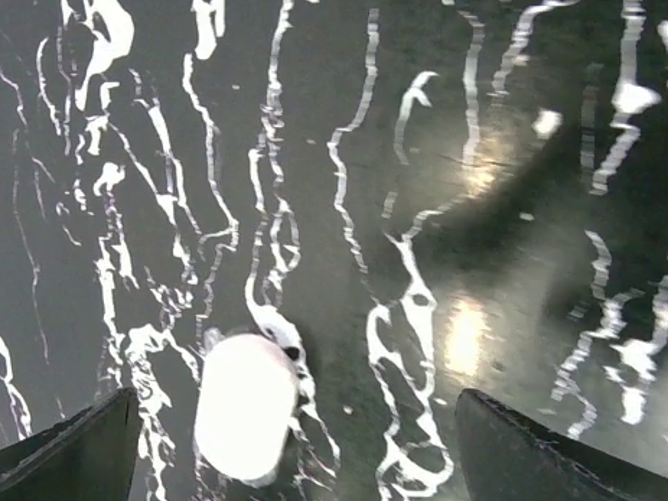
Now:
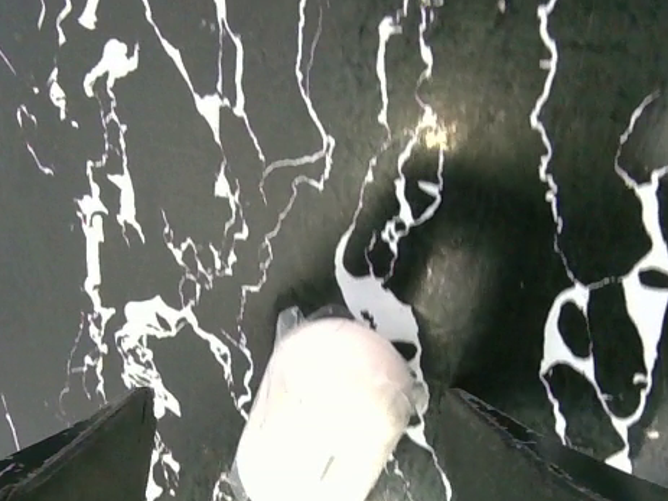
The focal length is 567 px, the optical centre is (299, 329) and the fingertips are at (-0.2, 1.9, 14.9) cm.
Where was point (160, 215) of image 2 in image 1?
[145, 270]
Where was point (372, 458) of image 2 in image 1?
[277, 426]
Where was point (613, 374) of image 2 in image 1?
[412, 362]
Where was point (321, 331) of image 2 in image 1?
[233, 343]
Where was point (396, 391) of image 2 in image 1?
[284, 380]
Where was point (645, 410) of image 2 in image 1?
[435, 386]
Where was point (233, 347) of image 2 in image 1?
[196, 356]
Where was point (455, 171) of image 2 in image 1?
[304, 238]
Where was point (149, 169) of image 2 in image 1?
[136, 241]
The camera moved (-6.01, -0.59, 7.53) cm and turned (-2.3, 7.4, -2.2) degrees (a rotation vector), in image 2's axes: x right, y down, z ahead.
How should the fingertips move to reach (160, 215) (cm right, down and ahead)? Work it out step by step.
In image 1: (145, 270)
Lens distortion: small
Corrected for the turn = (145, 270) rotated by (2.3, -7.4, 2.2) degrees = (65, 236)
Disparity in x = 65 − 160 = -95 px
Pixels from centre = 65 − 299 = -234 px
Depth = (focal length × move right − pixels from centre × move ahead) ÷ disparity = (567 × (-6.01) − (-234) × 7.53) ÷ (-95) = (-3407.67 − (-1762.02)) ÷ (-95) = -1645.65 ÷ (-95) = 17.3 cm
Right of the camera = (x − centre x) × depth ÷ focal length = (160 − 299) × 17.3 ÷ 567 = -4.2 cm
Down from the camera = (y − centre y) × depth ÷ focal length = (215 − 329) × 17.3 ÷ 567 = -3.5 cm
From the fingertips = (right, down, depth) − fingertips = (-4.2, -3.5, 17.3) − (-0.2, 1.9, 14.9) = (-4.0, -5.4, 2.4) cm
Between the fingers? no
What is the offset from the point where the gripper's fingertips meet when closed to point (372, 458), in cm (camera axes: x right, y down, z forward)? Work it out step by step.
In image 1: (277, 426)
Lens distortion: small
Corrected for the turn = (277, 426) rotated by (2.3, -7.4, 2.2) degrees = (200, 402)
Disparity in x = 200 − 372 = -172 px
Pixels from centre = 200 − 299 = -99 px
Depth = (focal length × move right − pixels from centre × move ahead) ÷ disparity = (567 × (-6.01) − (-99) × 7.53) ÷ (-172) = (-3407.67 − (-745.47)) ÷ (-172) = -2662.2 ÷ (-172) = 15.5 cm
Right of the camera = (x − centre x) × depth ÷ focal length = (372 − 299) × 15.5 ÷ 567 = 2.0 cm
Down from the camera = (y − centre y) × depth ÷ focal length = (458 − 329) × 15.5 ÷ 567 = 3.5 cm
From the fingertips = (right, down, depth) − fingertips = (2.0, 3.5, 15.5) − (-0.2, 1.9, 14.9) = (2.2, 1.6, 0.6) cm
Between the fingers? maybe
